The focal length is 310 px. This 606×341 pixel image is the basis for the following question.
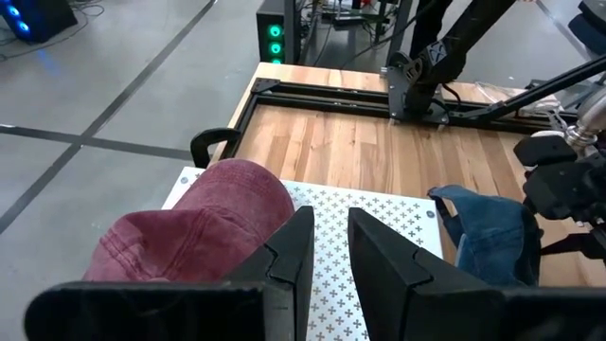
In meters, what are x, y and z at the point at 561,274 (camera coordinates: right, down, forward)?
(0.387, 0.153, 0.458)

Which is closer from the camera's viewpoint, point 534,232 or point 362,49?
point 534,232

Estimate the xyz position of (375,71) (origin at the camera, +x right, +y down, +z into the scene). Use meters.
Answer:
(0.522, -0.754, 2.266)

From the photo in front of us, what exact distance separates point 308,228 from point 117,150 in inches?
78.63

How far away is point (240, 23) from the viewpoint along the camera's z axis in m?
2.896

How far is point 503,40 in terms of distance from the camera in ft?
8.547

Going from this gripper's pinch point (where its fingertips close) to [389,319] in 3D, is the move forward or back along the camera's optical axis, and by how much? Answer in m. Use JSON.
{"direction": "back", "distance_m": 0.040}

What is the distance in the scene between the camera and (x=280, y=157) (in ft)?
1.979

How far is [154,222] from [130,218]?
20 mm

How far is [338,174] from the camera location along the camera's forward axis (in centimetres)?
58.0

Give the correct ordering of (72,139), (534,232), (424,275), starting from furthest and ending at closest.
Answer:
(72,139) > (534,232) > (424,275)

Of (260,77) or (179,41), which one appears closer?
(260,77)

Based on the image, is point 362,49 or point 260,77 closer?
point 260,77

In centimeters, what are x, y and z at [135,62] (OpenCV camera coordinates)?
(-132.5, -86.4, 238.2)

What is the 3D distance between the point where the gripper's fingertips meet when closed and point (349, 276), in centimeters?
21.9

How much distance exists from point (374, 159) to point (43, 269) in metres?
1.482

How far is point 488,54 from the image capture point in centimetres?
243.6

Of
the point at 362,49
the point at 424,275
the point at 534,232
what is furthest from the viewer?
the point at 362,49

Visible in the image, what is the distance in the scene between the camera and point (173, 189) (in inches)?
14.82

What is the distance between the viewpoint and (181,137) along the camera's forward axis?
72.62 inches

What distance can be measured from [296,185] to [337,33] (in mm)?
2579

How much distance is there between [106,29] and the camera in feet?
8.935

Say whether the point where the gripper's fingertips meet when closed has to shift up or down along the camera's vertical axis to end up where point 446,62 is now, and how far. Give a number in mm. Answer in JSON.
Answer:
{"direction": "up", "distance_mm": 224}

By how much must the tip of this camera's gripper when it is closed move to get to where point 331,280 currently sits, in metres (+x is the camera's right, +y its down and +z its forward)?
(0.017, 0.088, 0.195)

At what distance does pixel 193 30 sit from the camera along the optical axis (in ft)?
9.043

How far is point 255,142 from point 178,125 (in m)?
1.482

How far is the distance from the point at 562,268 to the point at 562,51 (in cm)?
287.5
